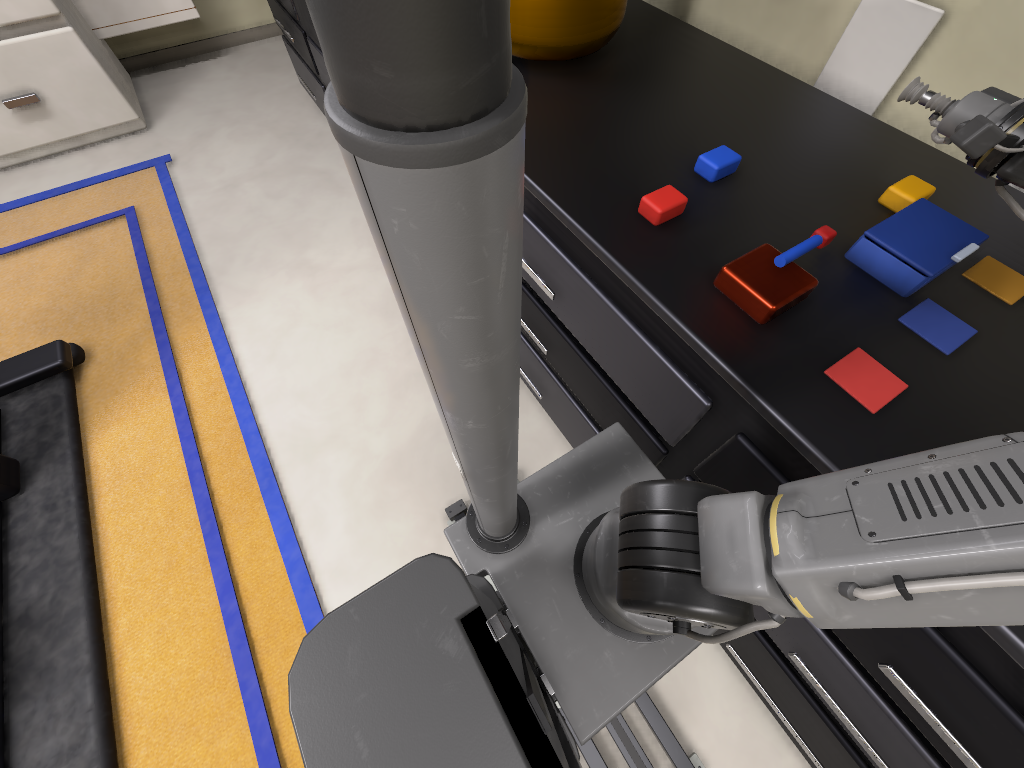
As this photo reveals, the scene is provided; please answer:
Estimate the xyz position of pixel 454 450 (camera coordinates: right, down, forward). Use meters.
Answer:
(-0.040, 0.047, 0.286)

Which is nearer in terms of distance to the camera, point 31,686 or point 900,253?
point 900,253

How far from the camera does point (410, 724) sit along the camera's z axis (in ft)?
0.58

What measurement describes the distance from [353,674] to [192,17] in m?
4.40

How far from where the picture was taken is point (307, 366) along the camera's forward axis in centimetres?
180.0

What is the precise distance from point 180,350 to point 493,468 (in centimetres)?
214.2

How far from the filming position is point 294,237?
221.0cm

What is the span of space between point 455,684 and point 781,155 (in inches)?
47.97

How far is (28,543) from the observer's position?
1383mm

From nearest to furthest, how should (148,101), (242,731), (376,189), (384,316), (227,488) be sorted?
(376,189) < (242,731) < (227,488) < (384,316) < (148,101)

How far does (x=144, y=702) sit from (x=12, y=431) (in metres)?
1.20

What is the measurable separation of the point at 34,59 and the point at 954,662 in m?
4.24

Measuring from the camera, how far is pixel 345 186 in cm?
242.6

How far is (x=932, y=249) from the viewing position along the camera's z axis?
2.353 ft

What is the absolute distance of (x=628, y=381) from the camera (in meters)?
0.95

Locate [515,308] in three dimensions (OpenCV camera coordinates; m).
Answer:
(0.001, -0.030, 0.164)

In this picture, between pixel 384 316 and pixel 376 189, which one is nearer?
pixel 376 189

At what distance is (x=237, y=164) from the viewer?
2540 millimetres

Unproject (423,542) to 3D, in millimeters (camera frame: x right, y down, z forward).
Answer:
(-311, 556, 1435)

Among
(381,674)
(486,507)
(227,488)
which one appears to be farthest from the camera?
(227,488)

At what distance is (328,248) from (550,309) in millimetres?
1548

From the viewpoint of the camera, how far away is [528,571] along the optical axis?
541 millimetres

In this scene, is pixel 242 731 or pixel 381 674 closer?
pixel 381 674
